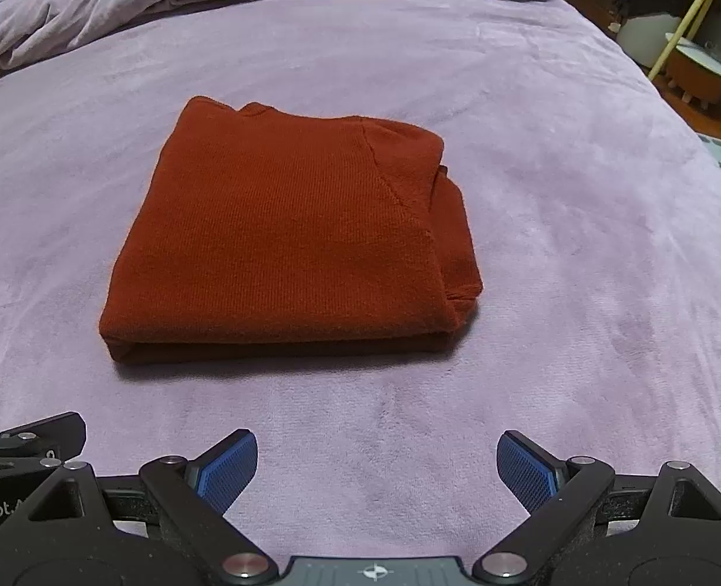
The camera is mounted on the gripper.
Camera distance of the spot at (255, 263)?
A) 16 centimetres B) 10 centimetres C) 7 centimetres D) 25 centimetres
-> D
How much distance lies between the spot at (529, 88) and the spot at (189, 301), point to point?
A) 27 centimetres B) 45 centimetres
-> B
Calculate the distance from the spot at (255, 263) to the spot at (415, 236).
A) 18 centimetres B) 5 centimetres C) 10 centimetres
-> C
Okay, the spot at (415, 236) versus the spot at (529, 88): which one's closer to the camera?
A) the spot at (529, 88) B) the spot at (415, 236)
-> B
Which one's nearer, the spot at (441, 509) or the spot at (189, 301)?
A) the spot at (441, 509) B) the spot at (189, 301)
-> A
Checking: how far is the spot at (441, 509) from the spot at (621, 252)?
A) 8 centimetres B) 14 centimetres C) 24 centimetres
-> C
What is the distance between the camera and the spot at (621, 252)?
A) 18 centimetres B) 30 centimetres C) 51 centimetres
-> B
